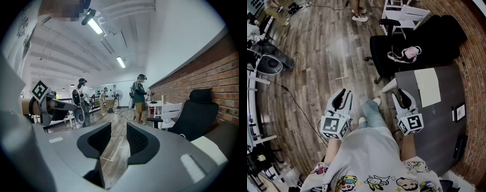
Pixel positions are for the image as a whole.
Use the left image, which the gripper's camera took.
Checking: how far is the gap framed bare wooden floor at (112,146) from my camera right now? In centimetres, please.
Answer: About 91.9 cm.
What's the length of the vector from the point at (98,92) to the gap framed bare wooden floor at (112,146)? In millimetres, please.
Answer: About 4703 mm.
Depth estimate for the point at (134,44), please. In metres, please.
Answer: About 1.879 m.
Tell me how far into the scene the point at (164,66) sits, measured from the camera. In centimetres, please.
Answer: About 107.0 cm.
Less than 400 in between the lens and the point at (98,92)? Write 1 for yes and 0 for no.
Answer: 1
